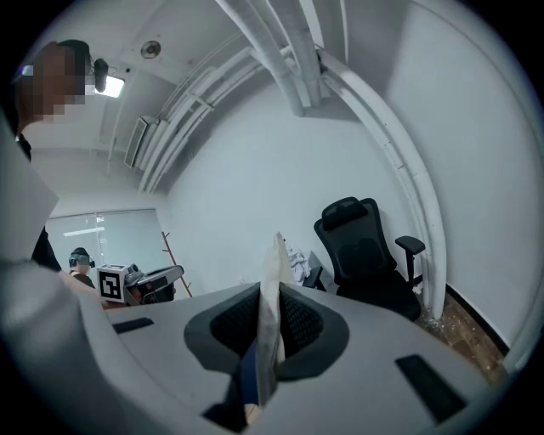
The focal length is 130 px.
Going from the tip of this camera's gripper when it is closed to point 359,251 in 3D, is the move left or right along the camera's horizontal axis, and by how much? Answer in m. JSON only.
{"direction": "right", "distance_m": 0.653}

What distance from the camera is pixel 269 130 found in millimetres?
1169

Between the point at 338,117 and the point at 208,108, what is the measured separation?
55.52 inches

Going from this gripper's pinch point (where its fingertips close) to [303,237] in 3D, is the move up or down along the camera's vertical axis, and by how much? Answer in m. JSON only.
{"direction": "down", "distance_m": 0.112}

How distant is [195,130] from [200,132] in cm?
18.2

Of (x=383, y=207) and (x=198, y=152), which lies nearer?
(x=383, y=207)

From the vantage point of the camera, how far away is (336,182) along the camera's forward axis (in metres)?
0.985

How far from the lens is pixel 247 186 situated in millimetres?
1326

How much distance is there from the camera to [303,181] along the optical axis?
43.03 inches

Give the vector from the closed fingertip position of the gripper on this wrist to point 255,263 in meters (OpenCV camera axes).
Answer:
(-0.167, 0.443, 1.277)

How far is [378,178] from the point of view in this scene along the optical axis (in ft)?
2.743

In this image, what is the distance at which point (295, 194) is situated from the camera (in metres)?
1.135

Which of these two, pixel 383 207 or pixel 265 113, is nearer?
pixel 383 207

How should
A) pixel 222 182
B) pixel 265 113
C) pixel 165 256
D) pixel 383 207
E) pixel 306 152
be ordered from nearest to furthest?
pixel 383 207 < pixel 306 152 < pixel 265 113 < pixel 222 182 < pixel 165 256

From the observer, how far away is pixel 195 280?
1958 mm

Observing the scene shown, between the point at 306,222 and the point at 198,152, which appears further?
the point at 198,152

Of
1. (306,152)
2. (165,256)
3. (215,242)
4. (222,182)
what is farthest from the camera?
(165,256)

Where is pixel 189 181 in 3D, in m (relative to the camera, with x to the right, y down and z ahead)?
(-1.268, -0.589, 1.755)

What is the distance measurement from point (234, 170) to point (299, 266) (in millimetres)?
1211

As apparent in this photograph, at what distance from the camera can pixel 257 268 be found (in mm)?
1377

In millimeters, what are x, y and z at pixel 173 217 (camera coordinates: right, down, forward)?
(-1795, -43, 2047)

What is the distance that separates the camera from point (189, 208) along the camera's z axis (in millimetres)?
1802

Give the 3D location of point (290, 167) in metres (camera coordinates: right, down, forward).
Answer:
(0.177, -0.476, 1.129)

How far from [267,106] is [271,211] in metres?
1.171

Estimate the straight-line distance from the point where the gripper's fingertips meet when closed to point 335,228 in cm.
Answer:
96.9

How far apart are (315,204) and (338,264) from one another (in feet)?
1.733

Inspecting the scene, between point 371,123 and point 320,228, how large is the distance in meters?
0.839
